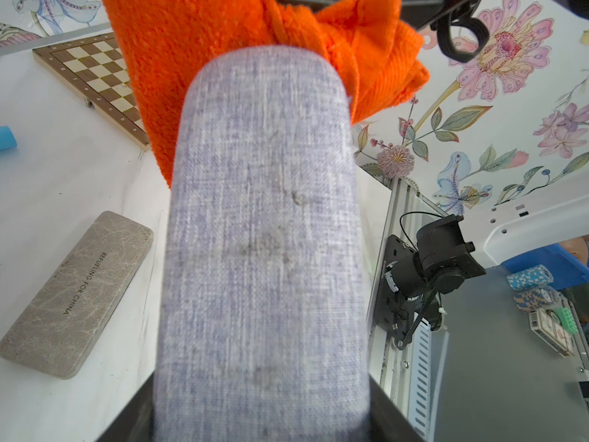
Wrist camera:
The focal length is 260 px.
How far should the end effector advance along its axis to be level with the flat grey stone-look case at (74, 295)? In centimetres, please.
14.0 centimeters in the pointing direction.

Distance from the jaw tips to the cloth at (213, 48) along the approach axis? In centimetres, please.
4.3 centimeters in the pointing direction.

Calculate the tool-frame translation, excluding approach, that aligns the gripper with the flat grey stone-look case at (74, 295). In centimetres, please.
It's 18.6 centimeters to the left and 8.9 centimeters down in the gripper's frame.

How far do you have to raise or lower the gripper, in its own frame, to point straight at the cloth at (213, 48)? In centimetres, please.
The gripper's vertical error to the cloth at (213, 48), expressed in its own frame, is 9.9 centimeters up.

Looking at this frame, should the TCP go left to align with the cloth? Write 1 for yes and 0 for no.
1

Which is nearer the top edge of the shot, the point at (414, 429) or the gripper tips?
The gripper tips are closer to the top edge than the point at (414, 429).

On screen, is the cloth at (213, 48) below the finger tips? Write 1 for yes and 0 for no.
0.

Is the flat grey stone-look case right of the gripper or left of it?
Left, I think.

